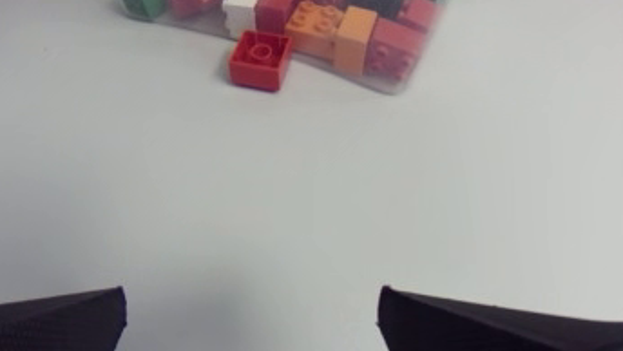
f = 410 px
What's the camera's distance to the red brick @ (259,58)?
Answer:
The camera is separated from the red brick @ (259,58) by 24.5 cm.
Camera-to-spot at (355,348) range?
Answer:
The spot at (355,348) has a depth from the camera of 18.6 cm.
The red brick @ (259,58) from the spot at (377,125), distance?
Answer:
Measured point to point, the red brick @ (259,58) and the spot at (377,125) are 8.3 cm apart.
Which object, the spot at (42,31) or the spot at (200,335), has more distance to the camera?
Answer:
In this photo, of the spot at (42,31) and the spot at (200,335), the more distant one is the spot at (42,31).
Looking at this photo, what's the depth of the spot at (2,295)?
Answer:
Looking through the camera, the spot at (2,295) is about 18.1 cm away.
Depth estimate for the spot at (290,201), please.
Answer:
In camera coordinates, the spot at (290,201) has a depth of 22.2 cm.
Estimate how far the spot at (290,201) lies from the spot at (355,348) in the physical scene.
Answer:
The actual distance between the spot at (355,348) and the spot at (290,201) is close to 8.4 cm.
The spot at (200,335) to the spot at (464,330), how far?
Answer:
The estimated distance from the spot at (464,330) to the spot at (200,335) is 14.9 cm.
